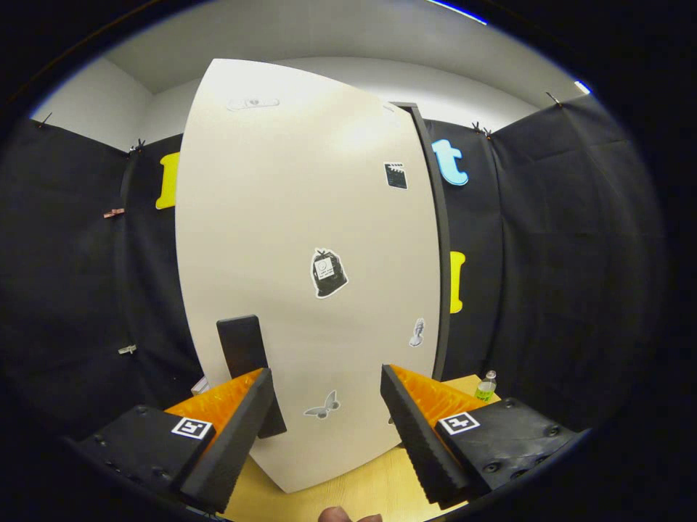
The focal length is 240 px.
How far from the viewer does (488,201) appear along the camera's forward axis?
1006mm

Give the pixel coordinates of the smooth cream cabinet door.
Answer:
(290, 239)

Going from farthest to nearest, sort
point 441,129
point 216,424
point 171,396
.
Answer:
point 441,129 → point 171,396 → point 216,424

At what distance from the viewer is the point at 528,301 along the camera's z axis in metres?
0.885

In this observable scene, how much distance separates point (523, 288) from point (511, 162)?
0.724 m

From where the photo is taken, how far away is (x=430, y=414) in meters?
0.085

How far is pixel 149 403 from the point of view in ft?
1.980

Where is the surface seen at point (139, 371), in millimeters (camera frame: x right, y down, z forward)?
(-943, 579, 649)

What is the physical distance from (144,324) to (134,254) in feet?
1.178

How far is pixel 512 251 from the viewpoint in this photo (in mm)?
985

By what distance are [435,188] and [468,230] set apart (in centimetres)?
74.5

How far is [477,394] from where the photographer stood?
569 millimetres

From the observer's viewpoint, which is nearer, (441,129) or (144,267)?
(144,267)

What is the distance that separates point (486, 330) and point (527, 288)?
337mm

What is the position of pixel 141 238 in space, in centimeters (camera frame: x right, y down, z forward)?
(-86.2, -12.1, 71.6)

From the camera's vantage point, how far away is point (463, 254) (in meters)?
1.003

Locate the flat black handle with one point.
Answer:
[242,348]

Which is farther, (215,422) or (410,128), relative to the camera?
(410,128)

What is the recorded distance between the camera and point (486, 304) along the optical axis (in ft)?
3.419
